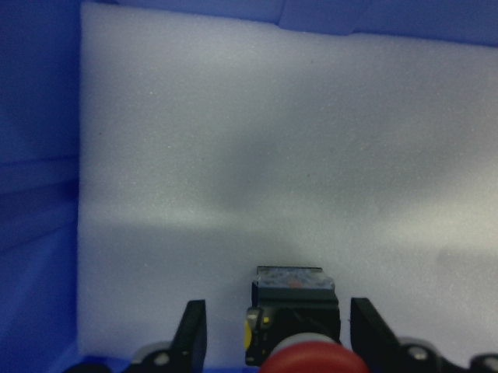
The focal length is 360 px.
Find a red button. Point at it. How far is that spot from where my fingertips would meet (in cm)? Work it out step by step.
Where the fingertips would meet: at (277, 316), depth ~ 16.0 cm
Red button: at (306, 357), depth ~ 11.8 cm
Ahead = object depth - fingertip depth = 11.8 - 16.0 = -4.2 cm
Right of the fingertips ~ 0.7 cm
Down from the fingertips ~ -0.2 cm
Total distance = sqrt(ahead**2 + right**2 + down**2) = sqrt((-4.2)**2 + 0.7**2 + (-0.2)**2) = 4.3 cm
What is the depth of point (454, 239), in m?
0.19
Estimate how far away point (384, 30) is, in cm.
16.5
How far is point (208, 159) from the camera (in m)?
0.18
